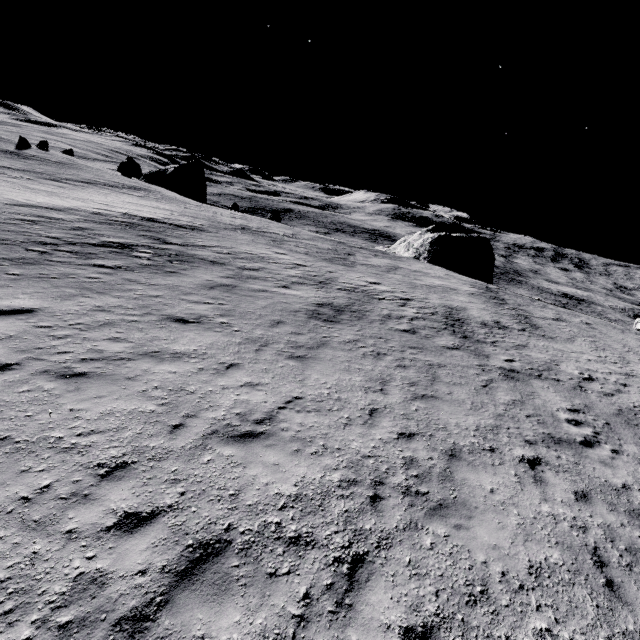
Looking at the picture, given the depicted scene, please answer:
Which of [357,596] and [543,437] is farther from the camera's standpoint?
[543,437]

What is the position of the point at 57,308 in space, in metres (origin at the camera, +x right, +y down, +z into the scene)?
(-8.06, -0.35, 9.83)

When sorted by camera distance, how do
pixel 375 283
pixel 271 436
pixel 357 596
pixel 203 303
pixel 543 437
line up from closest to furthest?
pixel 357 596 → pixel 271 436 → pixel 543 437 → pixel 203 303 → pixel 375 283

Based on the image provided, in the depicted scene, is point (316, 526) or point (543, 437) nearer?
point (316, 526)

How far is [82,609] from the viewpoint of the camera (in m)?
3.62

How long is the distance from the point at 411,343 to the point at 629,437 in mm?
7725

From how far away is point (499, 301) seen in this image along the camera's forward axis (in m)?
27.6

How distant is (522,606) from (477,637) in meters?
1.05

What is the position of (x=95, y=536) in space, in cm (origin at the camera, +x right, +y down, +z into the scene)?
(-304, 293, 433)

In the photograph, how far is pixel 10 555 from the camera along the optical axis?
3926mm

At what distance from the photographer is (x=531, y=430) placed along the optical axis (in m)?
9.61

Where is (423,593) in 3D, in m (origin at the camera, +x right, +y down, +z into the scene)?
(1.49, 3.95, 4.62)

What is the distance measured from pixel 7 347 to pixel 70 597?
650 centimetres

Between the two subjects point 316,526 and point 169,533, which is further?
point 316,526

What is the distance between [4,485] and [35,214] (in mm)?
20665

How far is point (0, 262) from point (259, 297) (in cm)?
962

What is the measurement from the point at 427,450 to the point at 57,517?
22.9ft

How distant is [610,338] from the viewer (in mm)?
23812

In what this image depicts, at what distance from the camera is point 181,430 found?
644 centimetres

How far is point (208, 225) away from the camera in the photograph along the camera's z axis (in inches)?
1152

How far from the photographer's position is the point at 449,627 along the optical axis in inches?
169

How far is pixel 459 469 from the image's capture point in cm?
725

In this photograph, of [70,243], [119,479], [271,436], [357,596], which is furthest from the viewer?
[70,243]
